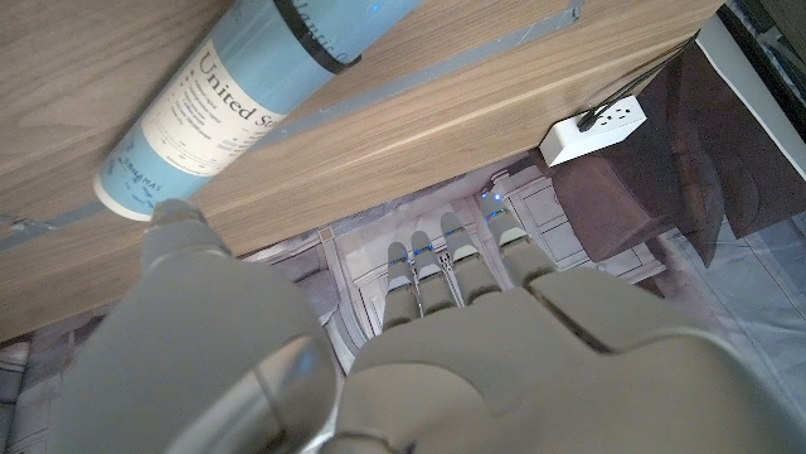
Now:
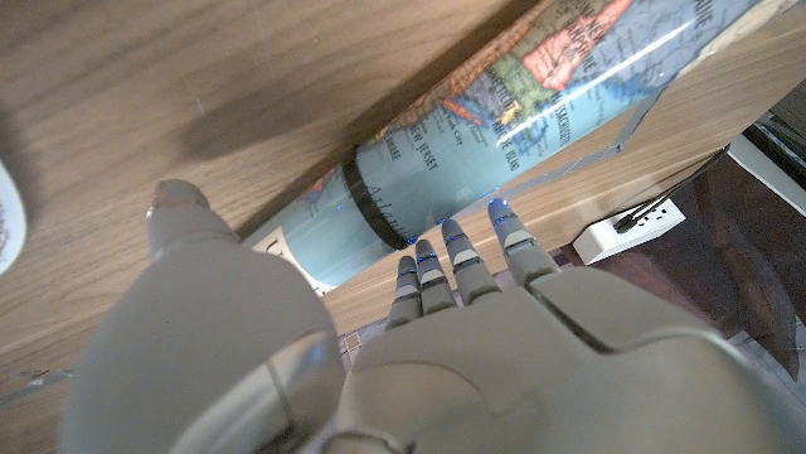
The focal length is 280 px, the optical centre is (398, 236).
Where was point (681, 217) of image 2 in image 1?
[643, 117]
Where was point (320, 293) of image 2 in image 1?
[261, 119]
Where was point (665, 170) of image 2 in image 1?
[631, 59]
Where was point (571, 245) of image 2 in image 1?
[537, 148]
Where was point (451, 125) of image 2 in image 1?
out of view
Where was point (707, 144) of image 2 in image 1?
[674, 27]
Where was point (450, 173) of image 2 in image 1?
out of view
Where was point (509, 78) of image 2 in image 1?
out of view
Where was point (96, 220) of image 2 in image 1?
[25, 18]
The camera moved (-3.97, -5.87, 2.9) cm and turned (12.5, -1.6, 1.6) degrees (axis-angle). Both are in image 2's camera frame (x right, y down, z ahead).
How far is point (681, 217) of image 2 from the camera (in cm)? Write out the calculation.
Match in image 1: (643, 117)
Lens distortion: small, but non-square pixels can throw off triangulation
Estimated depth ≈ 42.9 cm
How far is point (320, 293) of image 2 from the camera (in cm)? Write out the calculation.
Match in image 1: (261, 119)
Lens distortion: small, but non-square pixels can throw off triangulation
Estimated depth ≈ 17.2 cm
